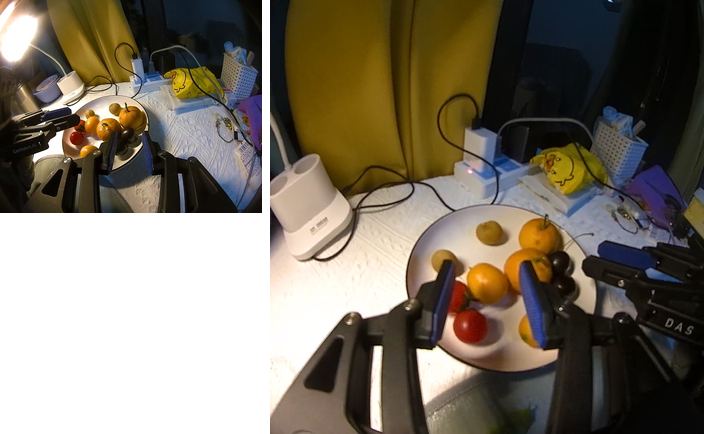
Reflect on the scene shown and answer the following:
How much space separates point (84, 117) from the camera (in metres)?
0.225

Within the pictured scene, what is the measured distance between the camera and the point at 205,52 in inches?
11.77

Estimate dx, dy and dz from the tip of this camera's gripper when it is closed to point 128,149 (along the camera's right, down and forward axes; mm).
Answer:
(-3, 30, 23)

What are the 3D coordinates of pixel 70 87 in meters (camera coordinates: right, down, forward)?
(-0.219, -0.072, 0.322)

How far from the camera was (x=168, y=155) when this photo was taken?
0.073 m

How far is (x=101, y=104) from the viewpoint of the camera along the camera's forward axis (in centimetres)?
24.0

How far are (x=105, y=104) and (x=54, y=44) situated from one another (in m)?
0.313

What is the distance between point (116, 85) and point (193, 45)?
0.354 meters

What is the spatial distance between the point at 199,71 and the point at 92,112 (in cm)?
27.5

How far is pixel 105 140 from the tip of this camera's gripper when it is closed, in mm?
51

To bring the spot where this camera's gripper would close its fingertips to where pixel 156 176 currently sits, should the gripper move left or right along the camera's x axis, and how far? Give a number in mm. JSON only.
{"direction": "right", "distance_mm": 38}

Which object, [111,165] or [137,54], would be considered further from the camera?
[137,54]

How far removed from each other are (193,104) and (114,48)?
25.3 centimetres

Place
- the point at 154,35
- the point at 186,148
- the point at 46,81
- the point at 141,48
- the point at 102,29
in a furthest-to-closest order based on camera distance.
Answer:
the point at 46,81
the point at 141,48
the point at 154,35
the point at 102,29
the point at 186,148

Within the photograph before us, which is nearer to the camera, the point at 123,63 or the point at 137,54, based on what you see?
the point at 137,54

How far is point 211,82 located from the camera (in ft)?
0.527

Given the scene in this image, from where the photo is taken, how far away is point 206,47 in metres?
0.279

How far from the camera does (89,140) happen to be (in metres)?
0.183

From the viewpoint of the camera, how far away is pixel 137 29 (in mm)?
251

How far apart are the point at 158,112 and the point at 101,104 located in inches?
5.31

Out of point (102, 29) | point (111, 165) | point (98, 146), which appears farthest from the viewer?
point (102, 29)

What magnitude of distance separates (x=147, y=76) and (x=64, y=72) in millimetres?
302

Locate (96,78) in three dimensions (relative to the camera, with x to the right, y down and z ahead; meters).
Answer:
(-0.123, -0.110, 0.358)

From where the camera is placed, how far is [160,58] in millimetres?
237

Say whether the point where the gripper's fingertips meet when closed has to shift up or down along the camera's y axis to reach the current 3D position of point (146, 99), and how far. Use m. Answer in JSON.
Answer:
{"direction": "up", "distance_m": 0.056}

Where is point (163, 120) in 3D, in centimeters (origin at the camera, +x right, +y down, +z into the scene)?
(6.7, 2.7, 19.4)
